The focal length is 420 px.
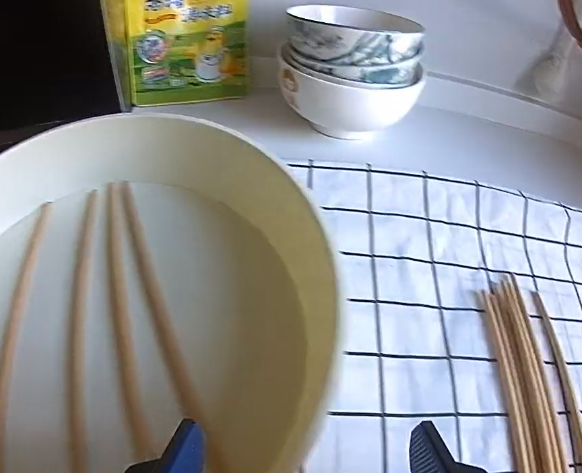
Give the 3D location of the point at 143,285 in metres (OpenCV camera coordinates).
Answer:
(-0.089, 0.027, 0.237)

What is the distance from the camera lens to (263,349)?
216 mm

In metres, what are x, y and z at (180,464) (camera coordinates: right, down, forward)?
(-0.029, 0.055, 0.089)

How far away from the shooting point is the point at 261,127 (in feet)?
1.314

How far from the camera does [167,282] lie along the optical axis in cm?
24.0

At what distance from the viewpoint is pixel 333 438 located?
0.207 meters

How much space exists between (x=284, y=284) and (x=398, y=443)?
11.5 centimetres

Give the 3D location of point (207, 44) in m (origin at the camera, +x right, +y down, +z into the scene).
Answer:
(-0.085, -0.201, 0.388)

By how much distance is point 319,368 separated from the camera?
182 mm

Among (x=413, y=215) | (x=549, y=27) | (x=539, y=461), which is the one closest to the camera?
(x=539, y=461)

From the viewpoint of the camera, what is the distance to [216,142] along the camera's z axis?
0.257 meters

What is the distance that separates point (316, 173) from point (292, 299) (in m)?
0.127

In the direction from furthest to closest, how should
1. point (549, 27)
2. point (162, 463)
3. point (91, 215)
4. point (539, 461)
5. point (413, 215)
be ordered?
point (549, 27), point (413, 215), point (91, 215), point (539, 461), point (162, 463)

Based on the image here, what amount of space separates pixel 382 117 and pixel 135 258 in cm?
23.3

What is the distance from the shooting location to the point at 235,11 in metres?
0.375

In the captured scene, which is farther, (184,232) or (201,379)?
(184,232)

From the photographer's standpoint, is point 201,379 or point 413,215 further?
point 413,215

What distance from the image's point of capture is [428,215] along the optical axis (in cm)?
31.7

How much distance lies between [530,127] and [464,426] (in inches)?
16.18

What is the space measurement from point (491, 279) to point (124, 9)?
0.424 meters

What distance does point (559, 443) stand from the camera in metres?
0.204

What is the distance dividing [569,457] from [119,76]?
0.501 m

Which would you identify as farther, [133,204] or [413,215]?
[413,215]
